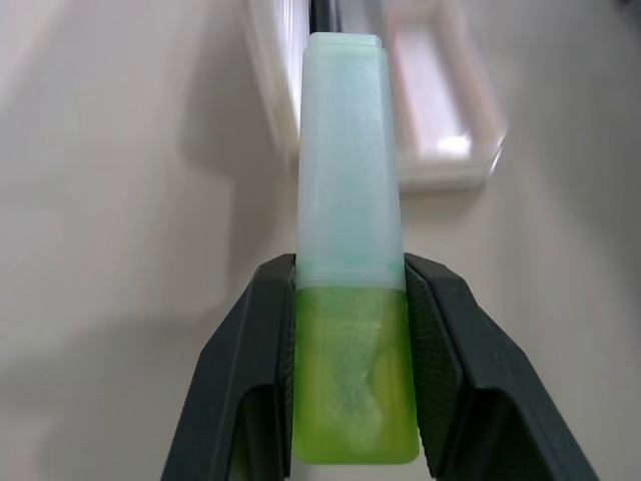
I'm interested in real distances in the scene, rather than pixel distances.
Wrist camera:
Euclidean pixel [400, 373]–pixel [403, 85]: 16.2 centimetres
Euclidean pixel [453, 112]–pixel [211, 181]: 11.6 centimetres
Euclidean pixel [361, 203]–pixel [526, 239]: 8.3 centimetres
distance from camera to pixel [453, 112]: 18.4 centimetres
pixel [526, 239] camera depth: 14.2 centimetres
